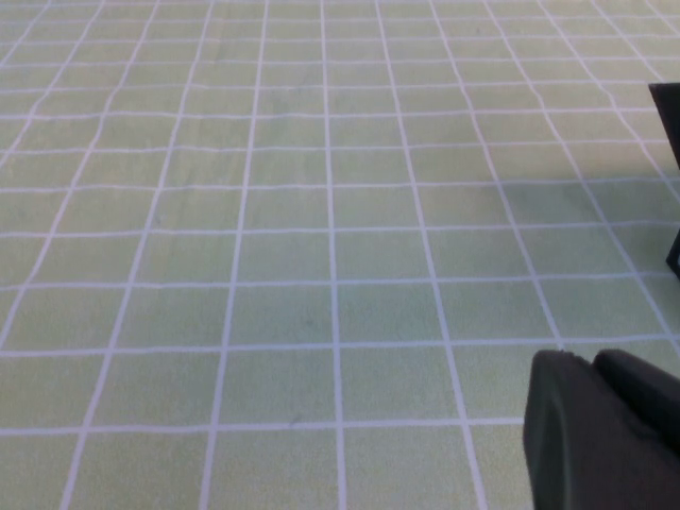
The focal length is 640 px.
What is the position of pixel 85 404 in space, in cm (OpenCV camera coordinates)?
(-10.0, 5.7, 25.9)

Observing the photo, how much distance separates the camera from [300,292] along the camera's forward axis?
12.08 inches

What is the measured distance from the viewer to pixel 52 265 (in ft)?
1.050

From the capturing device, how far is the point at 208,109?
0.436 m

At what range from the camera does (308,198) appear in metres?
0.363

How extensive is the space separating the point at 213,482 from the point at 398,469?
6.8 centimetres

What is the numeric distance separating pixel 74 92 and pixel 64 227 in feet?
0.496

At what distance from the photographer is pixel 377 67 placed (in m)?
0.486

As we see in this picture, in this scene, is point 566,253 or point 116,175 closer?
point 566,253

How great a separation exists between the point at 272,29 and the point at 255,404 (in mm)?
375

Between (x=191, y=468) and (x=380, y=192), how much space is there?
0.191 m

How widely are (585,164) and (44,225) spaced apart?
312 mm

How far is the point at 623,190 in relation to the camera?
370 millimetres

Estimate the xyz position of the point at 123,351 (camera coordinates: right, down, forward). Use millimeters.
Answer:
(-92, 38, 280)

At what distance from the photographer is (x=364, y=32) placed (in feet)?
1.755

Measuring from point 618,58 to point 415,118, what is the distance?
189 mm

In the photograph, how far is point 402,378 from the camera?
26.9 cm

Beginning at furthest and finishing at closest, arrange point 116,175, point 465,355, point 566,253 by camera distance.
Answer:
point 116,175 > point 566,253 > point 465,355

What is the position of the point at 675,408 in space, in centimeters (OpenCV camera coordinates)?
(4.6, 2.0, 8.9)

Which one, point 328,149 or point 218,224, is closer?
point 218,224

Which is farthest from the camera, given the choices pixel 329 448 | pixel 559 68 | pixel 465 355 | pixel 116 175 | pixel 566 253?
pixel 559 68

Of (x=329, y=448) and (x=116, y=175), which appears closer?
(x=329, y=448)

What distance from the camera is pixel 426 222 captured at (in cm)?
34.7
